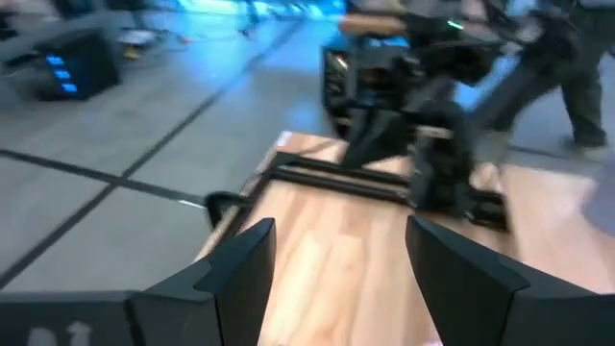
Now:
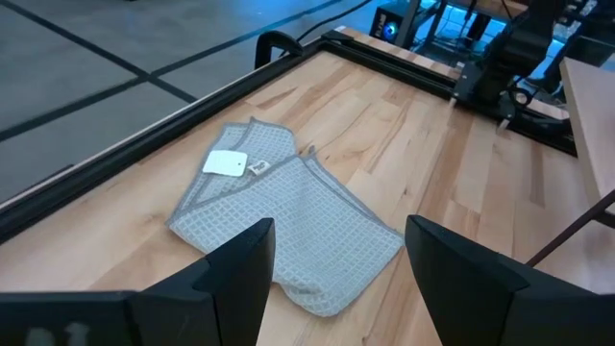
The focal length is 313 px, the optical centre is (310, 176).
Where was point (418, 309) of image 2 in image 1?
out of view
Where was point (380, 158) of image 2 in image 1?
[351, 331]
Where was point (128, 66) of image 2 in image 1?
[95, 175]
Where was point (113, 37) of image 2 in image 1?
[75, 146]
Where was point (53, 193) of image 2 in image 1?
out of view
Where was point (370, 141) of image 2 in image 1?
[338, 308]
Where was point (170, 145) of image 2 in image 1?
out of view
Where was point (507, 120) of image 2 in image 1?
[467, 218]
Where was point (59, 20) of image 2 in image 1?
[17, 145]
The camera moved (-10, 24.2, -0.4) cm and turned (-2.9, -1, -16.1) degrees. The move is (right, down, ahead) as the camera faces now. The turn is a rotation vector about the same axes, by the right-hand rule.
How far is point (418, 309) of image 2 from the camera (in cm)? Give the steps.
In image 1: out of view, so can't triangulate
Depth by eye ≈ 30.9 cm
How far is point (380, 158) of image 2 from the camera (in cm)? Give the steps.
In image 1: (351, 331)
Lens distortion: small
Corrected for the turn = (351, 331) rotated by (2.9, 1, 16.1) degrees = (314, 318)
Disparity in y = 318 − 158 = 160 px
Pixels from centre = 318 − 176 = 142 px
Depth = (focal length × move down − pixels from centre × move ahead) ÷ disparity = (313 × 24.2 − 142 × (-0.4)) ÷ 160 = (7574.6 − (-56.8)) ÷ 160 = 7631.4 ÷ 160 = 47.7 cm
